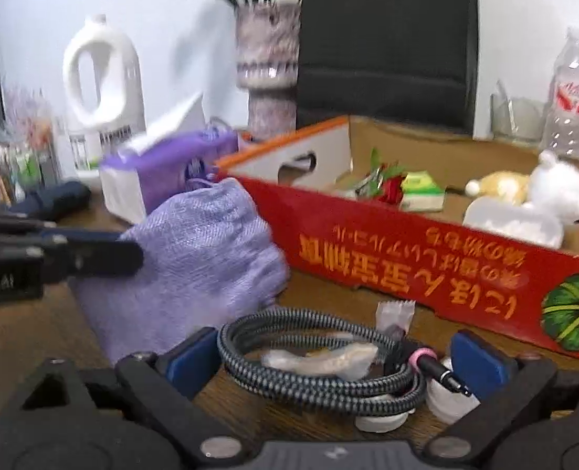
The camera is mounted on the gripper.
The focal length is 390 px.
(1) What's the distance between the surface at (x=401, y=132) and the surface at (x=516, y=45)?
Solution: That's roughly 0.256 m.
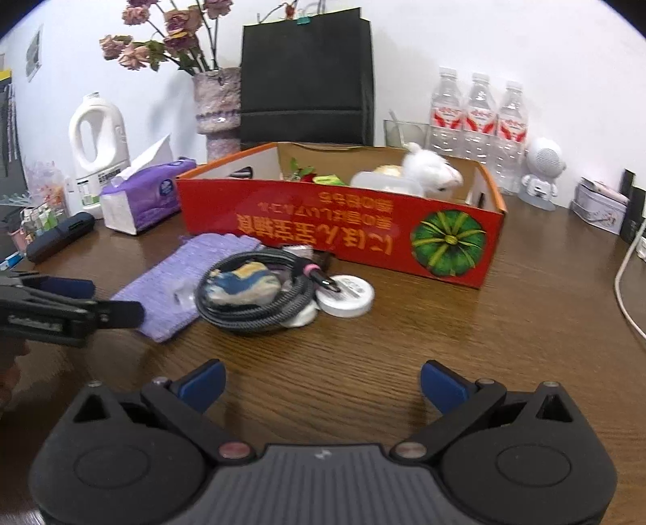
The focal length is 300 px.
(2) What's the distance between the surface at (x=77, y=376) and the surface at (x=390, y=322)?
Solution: That's roughly 0.236 m.
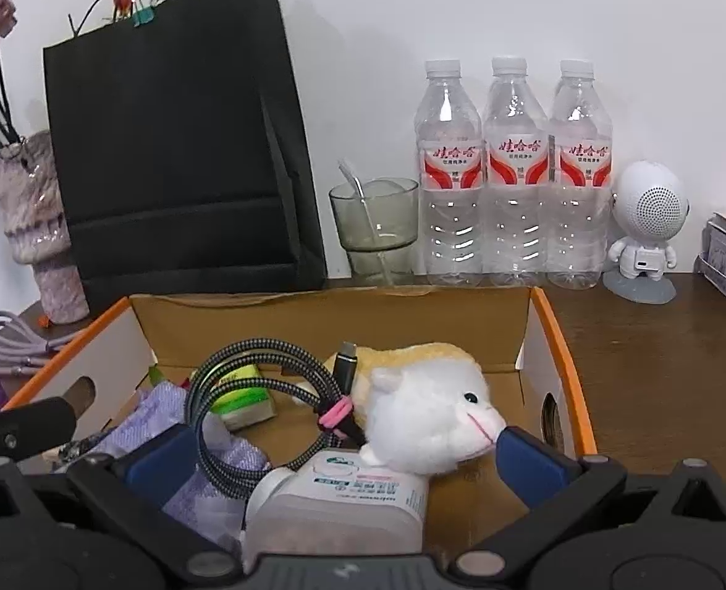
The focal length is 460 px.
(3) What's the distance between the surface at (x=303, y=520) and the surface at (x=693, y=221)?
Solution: That's roughly 0.514 m.
